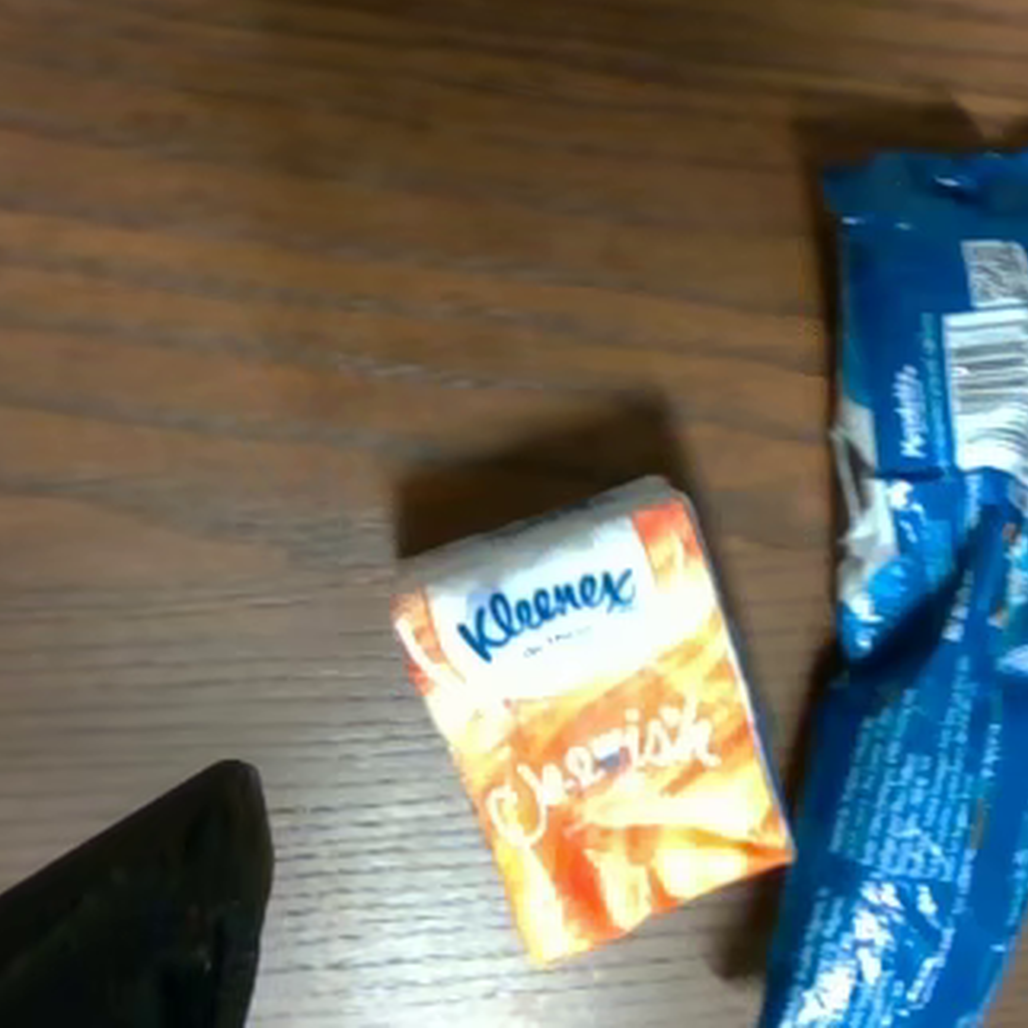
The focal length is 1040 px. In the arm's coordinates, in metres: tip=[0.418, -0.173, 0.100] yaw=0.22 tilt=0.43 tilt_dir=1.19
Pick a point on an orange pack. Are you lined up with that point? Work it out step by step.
Orange pack: at (563, 630)
Where the gripper would land: (528, 612)
Offset right in the picture: about 0.005 m
Offset up in the picture: about -0.003 m
Picture right, in the arm's axes = (cos(yaw), sin(yaw)) = (cos(0.22), sin(0.22)) = (0.976, 0.218)
Picture up, in the arm's axes = (-sin(yaw), cos(yaw)) = (-0.218, 0.976)
Move = offset right * picture right + offset up * picture up = 0.005 * (0.976, 0.218) + (-0.003) * (-0.218, 0.976) = (0.006, -0.002) m
Goal = tip + move = (0.418, -0.173) + (0.006, -0.002) = (0.424, -0.175) m
Distance to move = sqrt(0.006^2 + (-0.002)^2) = 0.006 m
Lined up (within 0.02 m)? 0.006 < 0.02, so yes
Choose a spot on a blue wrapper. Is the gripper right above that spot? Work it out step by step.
Blue wrapper: at (975, 394)
Where the gripper would land: (528, 612)
Offset right in the picture: about 0.077 m
Offset up in the picture: about 0.036 m
Picture right, in the arm's axes = (cos(yaw), sin(yaw)) = (cos(0.22), sin(0.22)) = (0.976, 0.218)
Picture up, in the arm's axes = (-sin(yaw), cos(yaw)) = (-0.218, 0.976)
Move = offset right * picture right + offset up * picture up = 0.077 * (0.976, 0.218) + 0.036 * (-0.218, 0.976) = (0.067, 0.052) m
Goal = tip + move = (0.418, -0.173) + (0.067, 0.052) = (0.485, -0.121) m
Distance to move = sqrt(0.067^2 + 0.052^2) = 0.085 m
Lined up (within 0.02 m)? 0.085 >= 0.02, so no
